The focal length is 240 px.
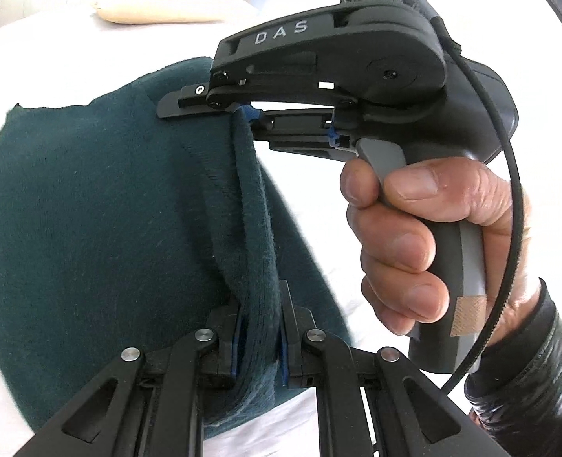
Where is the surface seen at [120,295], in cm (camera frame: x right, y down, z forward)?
(-10.0, 4.2, 12.4)

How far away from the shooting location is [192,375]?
0.062 m

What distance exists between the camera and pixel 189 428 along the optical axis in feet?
0.134

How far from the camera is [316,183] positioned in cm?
27.8

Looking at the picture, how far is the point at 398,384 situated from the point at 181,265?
0.127 m

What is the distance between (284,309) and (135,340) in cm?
9.6

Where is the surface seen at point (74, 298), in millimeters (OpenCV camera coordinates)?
(-140, 48, 115)

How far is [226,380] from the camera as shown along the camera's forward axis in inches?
2.84

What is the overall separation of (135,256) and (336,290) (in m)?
0.174

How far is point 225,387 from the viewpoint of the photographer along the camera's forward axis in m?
0.076

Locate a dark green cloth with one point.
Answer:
(92, 208)

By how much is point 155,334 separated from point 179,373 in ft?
0.244

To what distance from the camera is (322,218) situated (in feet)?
0.838

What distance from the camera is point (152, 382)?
0.063 metres

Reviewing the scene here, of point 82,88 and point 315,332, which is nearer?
point 315,332

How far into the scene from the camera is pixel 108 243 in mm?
130

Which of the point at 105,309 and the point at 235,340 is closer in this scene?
the point at 235,340

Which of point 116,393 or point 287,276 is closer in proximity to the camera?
point 116,393
